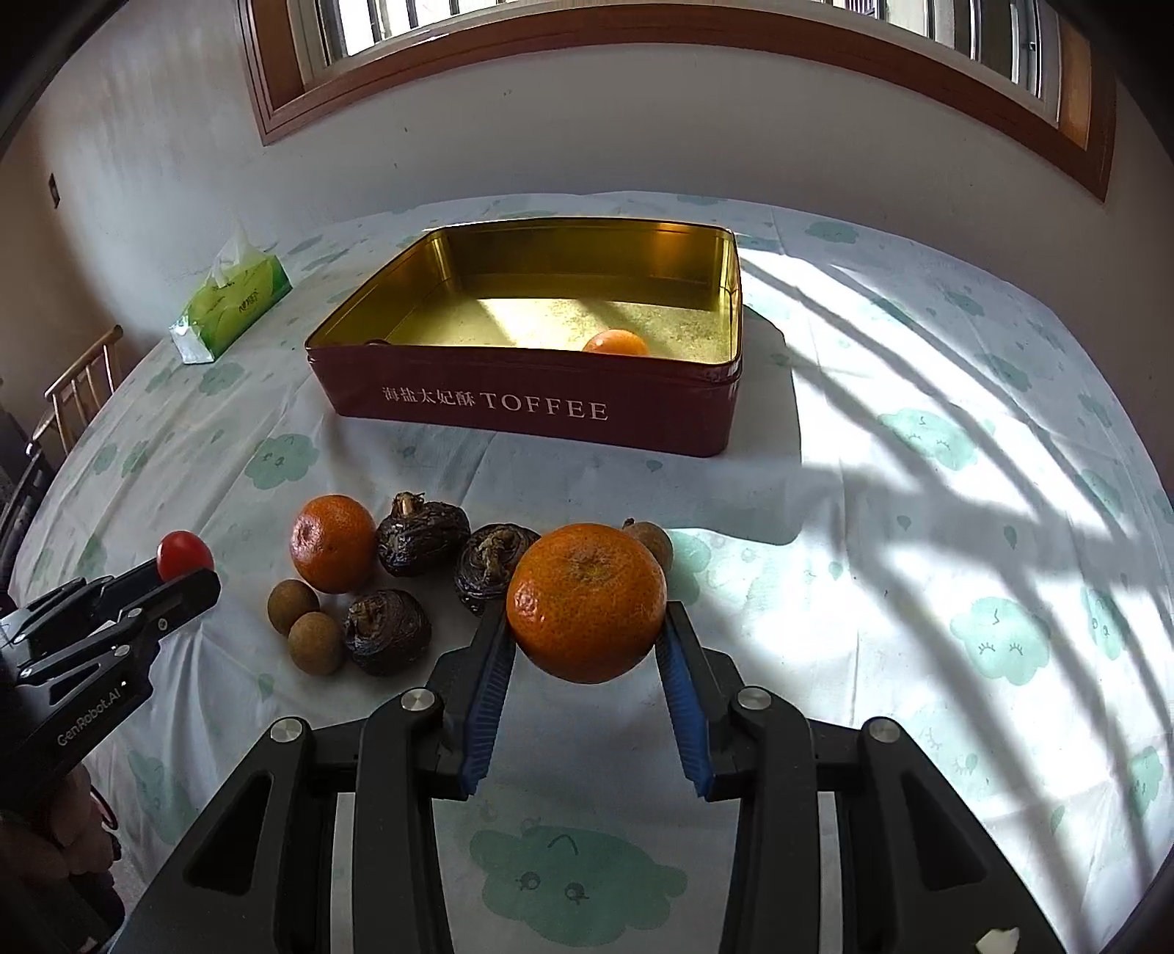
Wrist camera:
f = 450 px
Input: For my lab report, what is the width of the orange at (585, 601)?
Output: Approximately 3.8 centimeters.
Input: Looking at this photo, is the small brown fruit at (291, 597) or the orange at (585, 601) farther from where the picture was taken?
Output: The small brown fruit.
